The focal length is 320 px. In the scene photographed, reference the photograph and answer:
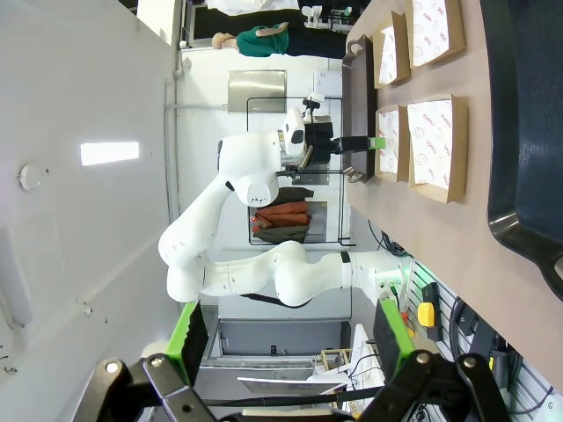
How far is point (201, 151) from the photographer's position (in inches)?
175.02

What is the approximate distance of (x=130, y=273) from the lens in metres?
3.09

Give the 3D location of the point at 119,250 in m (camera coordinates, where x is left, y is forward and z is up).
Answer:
(1.619, 2.870, -0.310)

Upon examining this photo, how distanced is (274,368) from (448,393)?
504.1 centimetres

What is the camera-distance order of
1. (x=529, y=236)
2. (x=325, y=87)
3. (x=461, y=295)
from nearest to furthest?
(x=529, y=236)
(x=461, y=295)
(x=325, y=87)

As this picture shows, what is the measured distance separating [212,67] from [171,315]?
363.7 centimetres

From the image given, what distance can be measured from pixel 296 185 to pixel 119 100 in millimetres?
2525

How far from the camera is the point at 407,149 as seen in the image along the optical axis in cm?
56.0

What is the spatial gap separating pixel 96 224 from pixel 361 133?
2460mm

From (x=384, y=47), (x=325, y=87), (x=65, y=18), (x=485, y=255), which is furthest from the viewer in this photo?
(x=325, y=87)

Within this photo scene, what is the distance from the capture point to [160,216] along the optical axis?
3.96 m

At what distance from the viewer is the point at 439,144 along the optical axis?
425 mm

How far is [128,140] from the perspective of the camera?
3.04m

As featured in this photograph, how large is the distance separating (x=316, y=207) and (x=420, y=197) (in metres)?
3.87

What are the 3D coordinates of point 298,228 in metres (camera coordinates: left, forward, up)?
(-0.209, 4.151, -0.121)

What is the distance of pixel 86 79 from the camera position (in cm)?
215.1

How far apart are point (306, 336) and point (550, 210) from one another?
4978 mm

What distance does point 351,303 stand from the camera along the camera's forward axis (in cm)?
456.6

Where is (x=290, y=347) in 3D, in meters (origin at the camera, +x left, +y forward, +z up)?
(-0.130, 4.855, -2.076)

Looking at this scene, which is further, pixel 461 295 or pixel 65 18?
pixel 65 18

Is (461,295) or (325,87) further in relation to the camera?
(325,87)

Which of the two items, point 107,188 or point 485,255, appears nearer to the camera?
point 485,255

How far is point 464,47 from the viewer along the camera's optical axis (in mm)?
330
